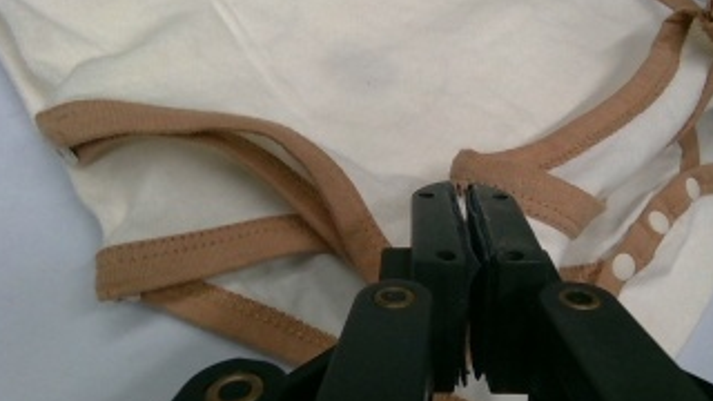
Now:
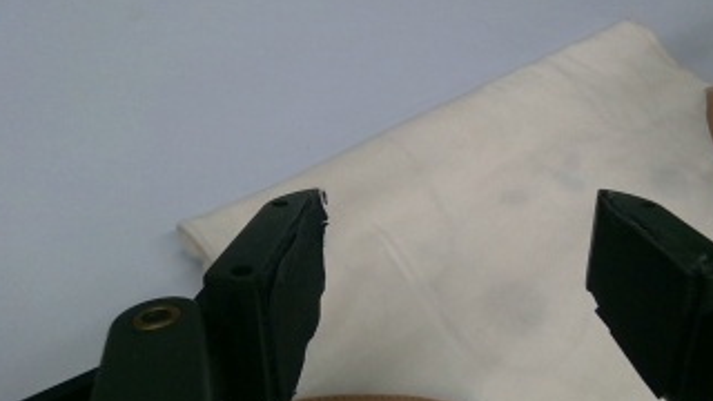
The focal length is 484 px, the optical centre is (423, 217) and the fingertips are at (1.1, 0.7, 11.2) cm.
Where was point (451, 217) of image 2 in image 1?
out of view
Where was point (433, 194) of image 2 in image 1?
out of view
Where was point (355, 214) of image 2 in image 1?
out of view
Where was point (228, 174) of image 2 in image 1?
out of view
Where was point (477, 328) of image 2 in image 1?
[313, 85]
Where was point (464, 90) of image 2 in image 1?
out of view
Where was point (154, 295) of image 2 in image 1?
out of view
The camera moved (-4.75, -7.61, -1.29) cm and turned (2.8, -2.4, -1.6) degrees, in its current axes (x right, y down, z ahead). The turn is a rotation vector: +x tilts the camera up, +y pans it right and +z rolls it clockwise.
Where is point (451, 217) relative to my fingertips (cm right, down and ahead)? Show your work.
Same point in image 1: out of view, so can't triangulate
Depth ≈ 19.3 cm
Right of the camera = (x − centre x) × depth / focal length = (451 − 423) × 19.3 / 484 = 1.1 cm
Down from the camera = (y − centre y) × depth / focal length = (217 − 217) × 19.3 / 484 = 0.0 cm
From the fingertips = (right, down, depth) − fingertips = (1.1, 0.0, 19.3) − (1.1, 0.7, 11.2) = (0.0, -0.7, 8.1) cm
Would closing now pinch that exact spot? no
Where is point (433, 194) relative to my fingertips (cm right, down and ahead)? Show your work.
Same point in image 1: out of view, so can't triangulate
Depth ≈ 19.6 cm
Right of the camera = (x − centre x) × depth / focal length = (433 − 423) × 19.6 / 484 = 0.4 cm
Down from the camera = (y − centre y) × depth / focal length = (194 − 217) × 19.6 / 484 = -0.9 cm
From the fingertips = (right, down, depth) − fingertips = (0.4, -0.9, 19.6) − (1.1, 0.7, 11.2) = (-0.7, -1.6, 8.4) cm
Would closing now pinch that exact spot? no
